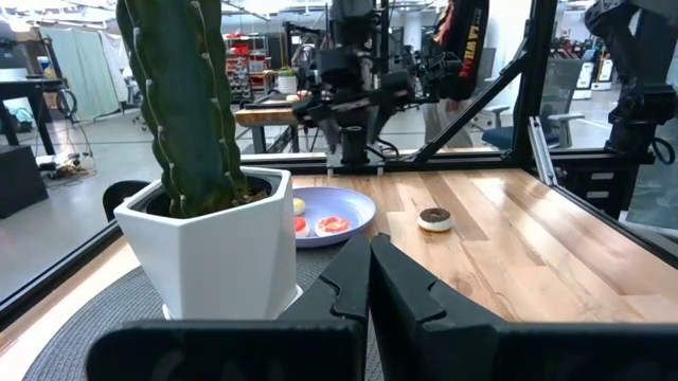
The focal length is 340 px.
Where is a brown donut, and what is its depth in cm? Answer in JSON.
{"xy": [434, 215], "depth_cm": 50.4}
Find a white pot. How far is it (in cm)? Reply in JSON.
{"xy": [217, 258], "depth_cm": 25.0}
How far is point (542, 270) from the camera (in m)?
0.39
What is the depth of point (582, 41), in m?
3.47
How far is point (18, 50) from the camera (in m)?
2.92
